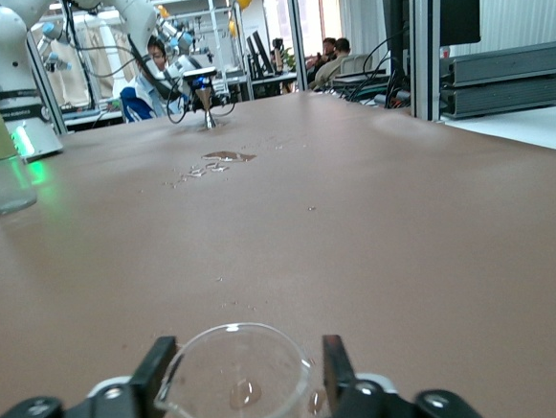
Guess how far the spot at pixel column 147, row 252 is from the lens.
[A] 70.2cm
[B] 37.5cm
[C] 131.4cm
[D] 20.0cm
[B] 37.5cm
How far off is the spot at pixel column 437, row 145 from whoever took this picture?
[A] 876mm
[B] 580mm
[B] 580mm
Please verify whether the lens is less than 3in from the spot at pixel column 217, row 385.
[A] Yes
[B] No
[B] No
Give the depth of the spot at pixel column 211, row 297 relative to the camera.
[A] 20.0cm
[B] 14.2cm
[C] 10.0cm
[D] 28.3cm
[D] 28.3cm
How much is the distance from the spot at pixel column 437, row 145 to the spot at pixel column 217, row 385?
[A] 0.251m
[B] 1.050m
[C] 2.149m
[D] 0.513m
[D] 0.513m
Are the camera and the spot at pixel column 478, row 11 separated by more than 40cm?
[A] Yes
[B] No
[A] Yes
